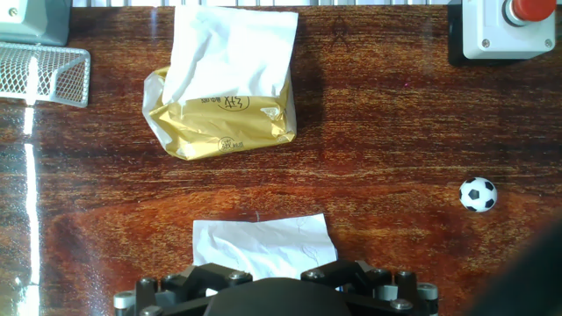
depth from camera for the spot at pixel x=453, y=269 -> ~43.0cm
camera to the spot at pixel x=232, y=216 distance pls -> ~42.6cm
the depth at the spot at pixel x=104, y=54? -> ~42.4cm
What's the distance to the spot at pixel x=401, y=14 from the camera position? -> ~43.1cm
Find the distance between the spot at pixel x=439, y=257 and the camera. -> ~43.0cm
